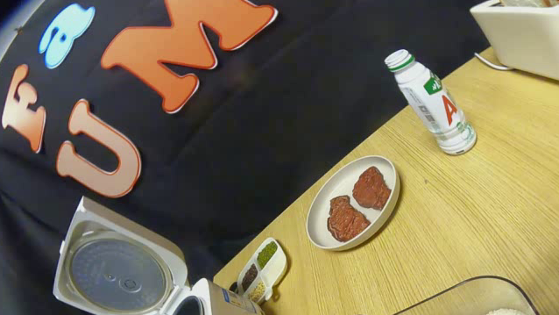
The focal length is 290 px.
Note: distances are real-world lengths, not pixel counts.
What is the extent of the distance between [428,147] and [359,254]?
23.9 cm

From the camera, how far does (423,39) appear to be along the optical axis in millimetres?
567

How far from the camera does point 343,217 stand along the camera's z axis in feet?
1.554

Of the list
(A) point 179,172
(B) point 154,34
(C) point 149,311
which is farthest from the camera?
(A) point 179,172

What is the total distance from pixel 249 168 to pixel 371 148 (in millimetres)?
311

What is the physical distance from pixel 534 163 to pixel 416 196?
18.7 cm

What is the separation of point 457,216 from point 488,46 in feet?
1.978

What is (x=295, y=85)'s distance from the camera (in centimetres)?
63.3

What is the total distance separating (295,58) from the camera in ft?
1.983

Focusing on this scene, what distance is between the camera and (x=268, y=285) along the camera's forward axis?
508 mm

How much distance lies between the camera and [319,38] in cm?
58.2

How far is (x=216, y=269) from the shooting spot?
823 millimetres

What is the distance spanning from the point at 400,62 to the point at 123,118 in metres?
0.640

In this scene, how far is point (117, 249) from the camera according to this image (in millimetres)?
388

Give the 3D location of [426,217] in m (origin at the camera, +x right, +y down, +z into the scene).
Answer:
(0.199, 0.088, 0.336)

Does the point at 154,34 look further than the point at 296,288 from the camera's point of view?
Yes

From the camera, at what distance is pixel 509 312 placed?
14.9cm

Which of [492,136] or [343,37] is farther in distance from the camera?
[343,37]

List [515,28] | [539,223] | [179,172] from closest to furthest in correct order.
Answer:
[539,223], [515,28], [179,172]

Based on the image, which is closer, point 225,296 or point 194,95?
point 225,296

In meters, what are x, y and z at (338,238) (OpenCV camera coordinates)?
(0.097, 0.152, 0.441)

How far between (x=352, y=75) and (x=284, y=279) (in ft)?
1.744

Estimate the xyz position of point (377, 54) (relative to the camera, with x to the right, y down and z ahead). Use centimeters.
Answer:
(20.9, -28.5, 59.5)
